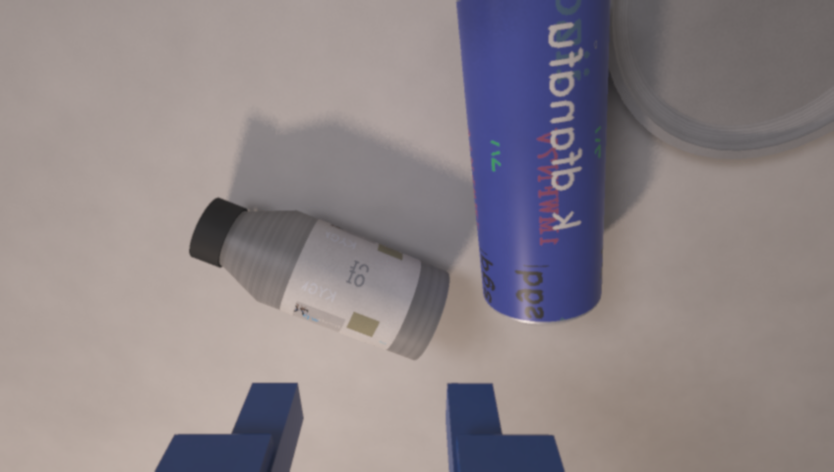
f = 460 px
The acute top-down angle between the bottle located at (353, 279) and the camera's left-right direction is 24°.
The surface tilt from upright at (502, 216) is 49°.
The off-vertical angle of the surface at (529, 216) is 74°.
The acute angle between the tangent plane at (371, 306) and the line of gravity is 73°.
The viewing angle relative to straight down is 24°.
